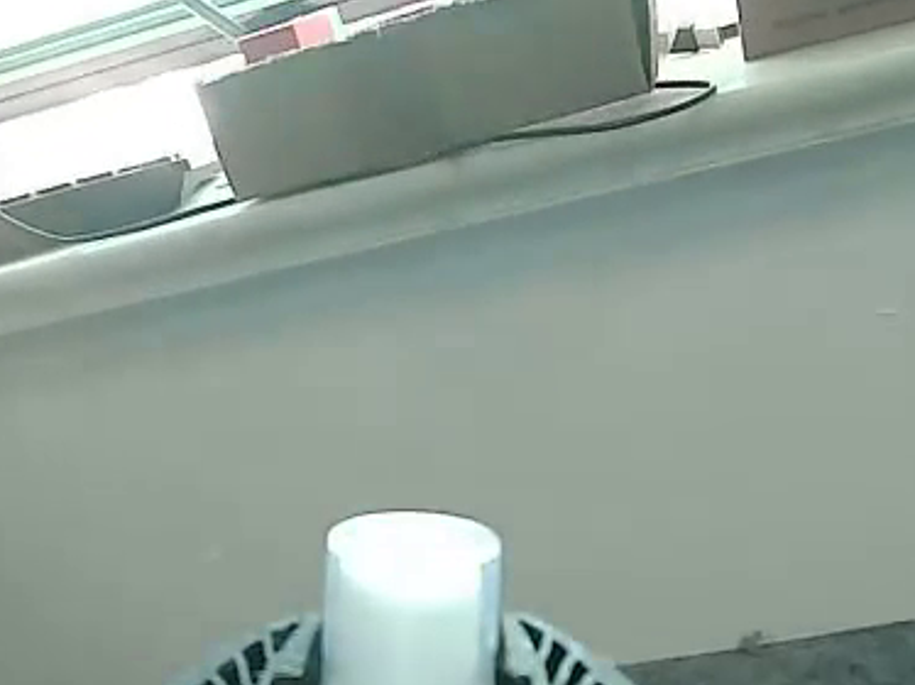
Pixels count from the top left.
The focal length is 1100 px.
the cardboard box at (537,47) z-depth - 400 millimeters
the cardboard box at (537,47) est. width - 51 millimeters
